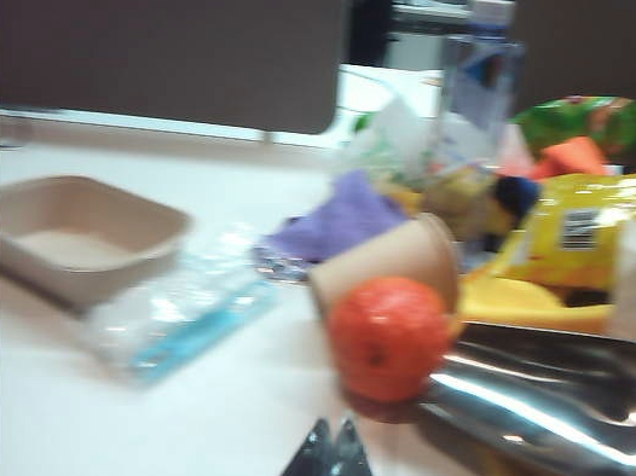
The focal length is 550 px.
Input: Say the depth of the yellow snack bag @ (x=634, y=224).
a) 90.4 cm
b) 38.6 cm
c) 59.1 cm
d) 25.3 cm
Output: b
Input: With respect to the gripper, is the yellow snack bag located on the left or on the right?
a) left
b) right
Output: b
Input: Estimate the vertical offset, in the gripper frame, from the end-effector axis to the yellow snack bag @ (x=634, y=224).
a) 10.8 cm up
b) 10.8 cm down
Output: b
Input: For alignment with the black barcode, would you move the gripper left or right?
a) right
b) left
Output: a
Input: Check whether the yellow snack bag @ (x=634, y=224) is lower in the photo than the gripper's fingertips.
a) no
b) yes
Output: a
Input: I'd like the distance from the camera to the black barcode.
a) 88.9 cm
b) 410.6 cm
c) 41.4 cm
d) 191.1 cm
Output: c
